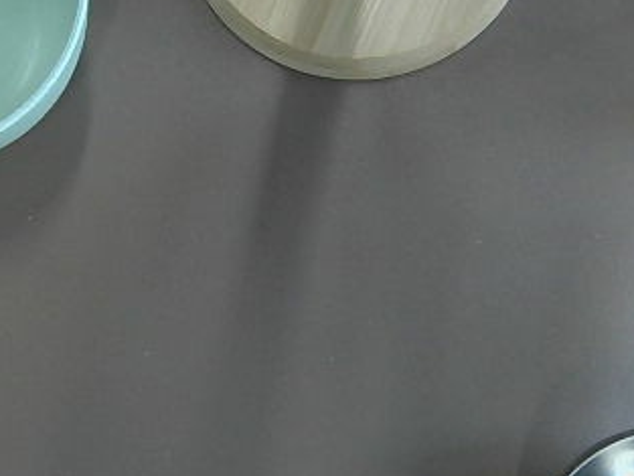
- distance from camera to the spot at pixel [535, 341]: 38.5 cm
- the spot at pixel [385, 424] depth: 37.5 cm
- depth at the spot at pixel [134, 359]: 37.6 cm
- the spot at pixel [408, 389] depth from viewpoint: 37.8 cm
